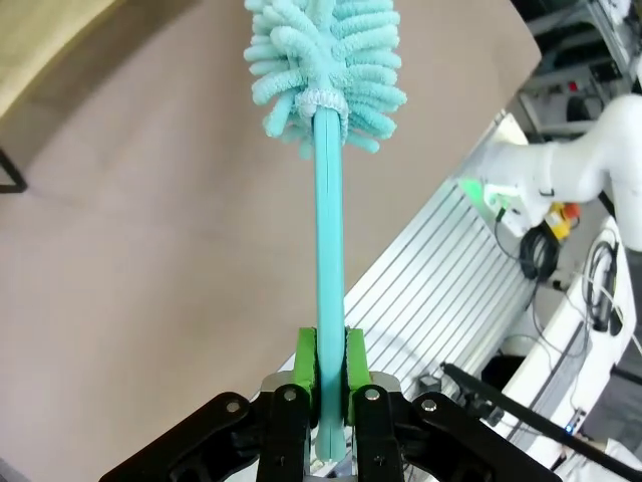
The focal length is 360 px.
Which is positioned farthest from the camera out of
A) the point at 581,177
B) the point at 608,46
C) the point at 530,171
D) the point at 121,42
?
the point at 608,46

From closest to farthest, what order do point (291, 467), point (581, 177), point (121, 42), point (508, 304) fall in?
point (291, 467)
point (121, 42)
point (581, 177)
point (508, 304)

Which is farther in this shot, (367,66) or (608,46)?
(608,46)

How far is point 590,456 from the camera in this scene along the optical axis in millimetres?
323

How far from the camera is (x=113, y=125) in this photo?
35.2 cm

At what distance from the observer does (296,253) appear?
45.7cm

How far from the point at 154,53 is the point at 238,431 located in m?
0.423

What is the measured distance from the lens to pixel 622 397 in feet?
3.449

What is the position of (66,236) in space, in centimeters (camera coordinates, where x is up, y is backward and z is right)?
(1.2, -34.9, -30.1)

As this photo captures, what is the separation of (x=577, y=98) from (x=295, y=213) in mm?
2502

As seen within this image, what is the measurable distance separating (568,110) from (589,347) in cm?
189.8

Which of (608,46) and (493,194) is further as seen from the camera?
(608,46)

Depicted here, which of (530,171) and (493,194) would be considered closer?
(530,171)

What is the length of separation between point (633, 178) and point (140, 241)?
2.289 ft

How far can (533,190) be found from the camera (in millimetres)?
628

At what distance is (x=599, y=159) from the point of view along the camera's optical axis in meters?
0.469

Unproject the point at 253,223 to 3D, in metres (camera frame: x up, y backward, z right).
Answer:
(0.028, -0.432, -0.087)

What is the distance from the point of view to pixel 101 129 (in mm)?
348

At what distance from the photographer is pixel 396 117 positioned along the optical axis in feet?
1.585

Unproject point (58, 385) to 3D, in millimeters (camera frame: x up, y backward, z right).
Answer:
(-180, -359, -349)

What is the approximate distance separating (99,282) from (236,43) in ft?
1.084

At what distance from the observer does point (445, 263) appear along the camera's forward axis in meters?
0.731

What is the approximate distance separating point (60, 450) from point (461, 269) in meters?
0.816
